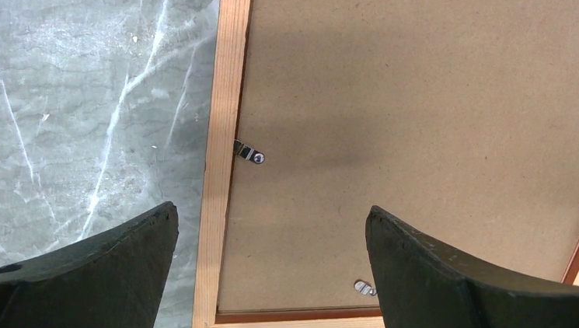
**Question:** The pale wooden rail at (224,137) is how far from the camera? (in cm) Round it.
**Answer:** 19

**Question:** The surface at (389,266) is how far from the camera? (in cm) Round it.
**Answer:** 11

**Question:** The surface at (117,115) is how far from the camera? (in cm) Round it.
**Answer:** 18

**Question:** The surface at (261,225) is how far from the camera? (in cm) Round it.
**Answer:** 22

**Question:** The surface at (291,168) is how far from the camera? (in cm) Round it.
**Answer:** 22

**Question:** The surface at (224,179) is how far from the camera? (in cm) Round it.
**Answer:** 20

